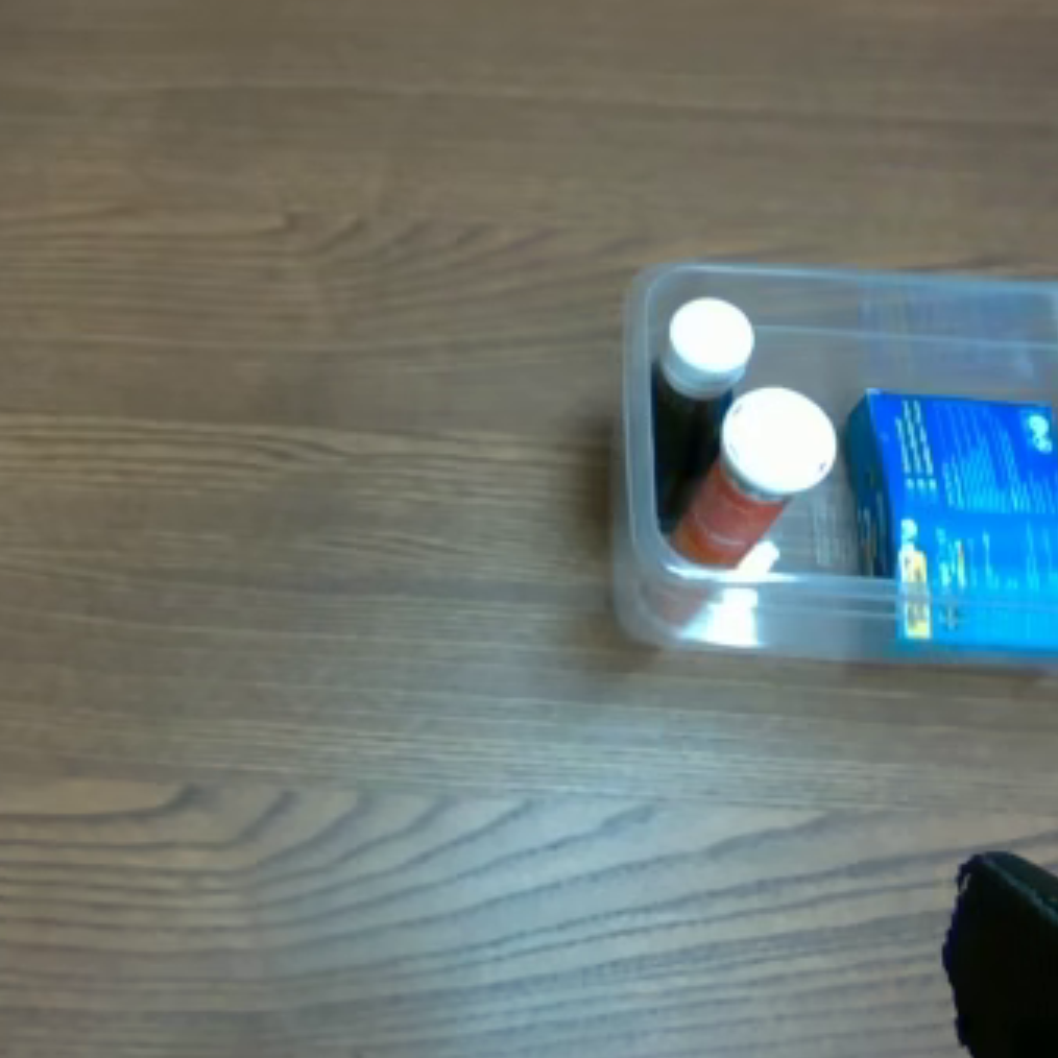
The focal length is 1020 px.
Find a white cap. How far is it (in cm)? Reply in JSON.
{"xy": [712, 336], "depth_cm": 34.9}
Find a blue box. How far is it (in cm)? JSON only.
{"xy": [962, 493], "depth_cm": 41.9}
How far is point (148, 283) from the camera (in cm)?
48.5
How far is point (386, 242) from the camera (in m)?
0.502
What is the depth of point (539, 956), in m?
0.373
